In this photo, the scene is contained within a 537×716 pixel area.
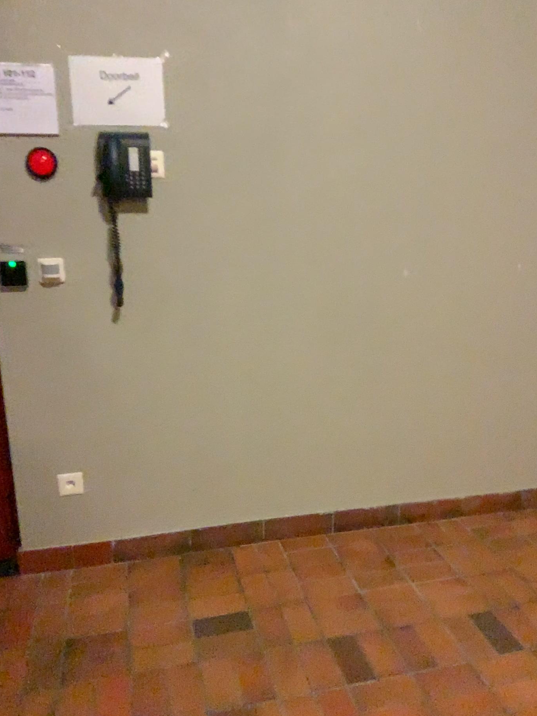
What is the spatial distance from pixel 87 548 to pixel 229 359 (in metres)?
0.91

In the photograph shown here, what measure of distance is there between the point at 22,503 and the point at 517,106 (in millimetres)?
2401

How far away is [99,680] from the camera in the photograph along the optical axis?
1.84 meters

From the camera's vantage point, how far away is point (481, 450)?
275cm

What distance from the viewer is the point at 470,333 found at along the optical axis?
8.45ft

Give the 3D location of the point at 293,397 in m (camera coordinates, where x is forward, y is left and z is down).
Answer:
(2.46, -0.10, 0.16)

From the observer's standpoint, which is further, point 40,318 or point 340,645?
point 40,318

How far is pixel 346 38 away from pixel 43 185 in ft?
3.79

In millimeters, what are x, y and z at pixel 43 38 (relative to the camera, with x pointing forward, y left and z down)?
(1938, 706, -1001)

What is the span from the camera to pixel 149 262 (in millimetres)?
2196

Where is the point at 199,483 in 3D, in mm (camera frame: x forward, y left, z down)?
(2463, 272, 493)

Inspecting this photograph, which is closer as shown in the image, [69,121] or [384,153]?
[69,121]

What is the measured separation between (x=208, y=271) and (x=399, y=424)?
1032 mm

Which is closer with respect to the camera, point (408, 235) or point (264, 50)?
point (264, 50)

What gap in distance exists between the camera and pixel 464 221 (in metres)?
2.43

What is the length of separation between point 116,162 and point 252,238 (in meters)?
0.54

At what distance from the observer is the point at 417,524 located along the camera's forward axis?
267 centimetres

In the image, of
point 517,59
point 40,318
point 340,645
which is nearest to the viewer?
point 340,645

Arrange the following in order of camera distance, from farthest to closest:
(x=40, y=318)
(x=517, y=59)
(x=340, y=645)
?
(x=517, y=59) → (x=40, y=318) → (x=340, y=645)

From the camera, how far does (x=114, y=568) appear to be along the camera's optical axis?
2358 millimetres

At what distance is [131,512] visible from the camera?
2425mm

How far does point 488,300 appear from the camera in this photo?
2554mm

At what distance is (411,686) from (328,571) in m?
0.59
